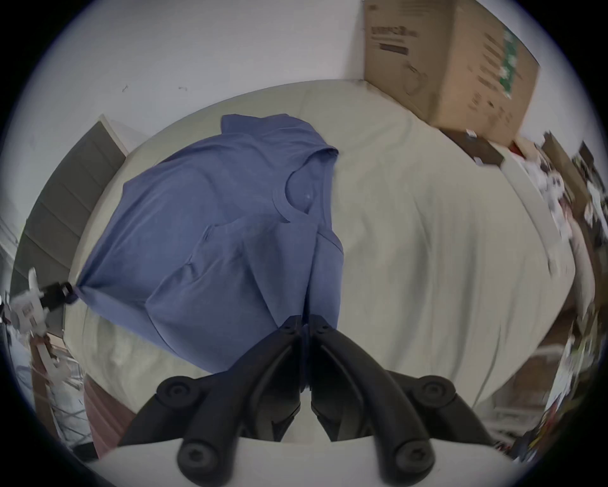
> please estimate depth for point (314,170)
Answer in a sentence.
From the lens, point (314,170) is about 27 cm away.
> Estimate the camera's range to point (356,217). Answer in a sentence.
Point (356,217) has a depth from the camera of 23 cm.
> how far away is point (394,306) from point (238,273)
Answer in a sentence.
Measured point to point, point (238,273) and point (394,306) are 18 cm apart.
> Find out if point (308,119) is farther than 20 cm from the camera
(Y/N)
Y
